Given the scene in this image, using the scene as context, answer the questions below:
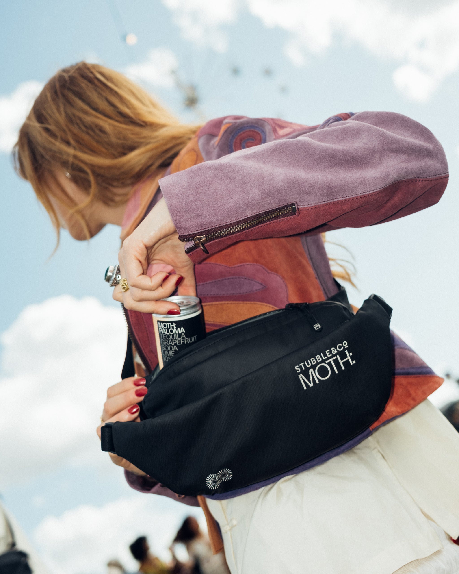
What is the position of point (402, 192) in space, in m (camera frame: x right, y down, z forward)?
(0.34, -0.18, 0.74)

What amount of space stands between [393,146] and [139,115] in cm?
94

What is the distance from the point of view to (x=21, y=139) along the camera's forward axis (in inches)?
55.8

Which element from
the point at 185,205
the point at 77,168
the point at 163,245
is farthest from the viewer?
the point at 77,168

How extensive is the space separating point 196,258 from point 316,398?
36 centimetres

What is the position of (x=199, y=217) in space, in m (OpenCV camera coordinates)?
(-0.05, -0.13, 0.70)

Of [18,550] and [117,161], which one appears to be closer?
[117,161]

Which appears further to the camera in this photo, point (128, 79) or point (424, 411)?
point (128, 79)

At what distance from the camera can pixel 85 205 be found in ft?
4.44

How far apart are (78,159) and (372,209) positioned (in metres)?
1.00

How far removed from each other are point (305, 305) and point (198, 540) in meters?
2.65

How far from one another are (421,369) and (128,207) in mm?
984

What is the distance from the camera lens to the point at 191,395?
2.49 ft

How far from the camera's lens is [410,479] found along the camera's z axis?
0.88 metres

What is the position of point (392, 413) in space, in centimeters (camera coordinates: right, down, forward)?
(38, 30, 90)

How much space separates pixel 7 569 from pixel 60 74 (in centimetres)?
184

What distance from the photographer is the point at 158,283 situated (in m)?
0.80

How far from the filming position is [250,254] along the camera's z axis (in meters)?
1.03

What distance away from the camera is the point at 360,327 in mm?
769

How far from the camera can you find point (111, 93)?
136 centimetres

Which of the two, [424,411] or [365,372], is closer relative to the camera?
[365,372]

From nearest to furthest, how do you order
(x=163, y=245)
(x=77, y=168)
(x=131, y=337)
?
(x=163, y=245)
(x=131, y=337)
(x=77, y=168)

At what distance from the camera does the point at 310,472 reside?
804 millimetres
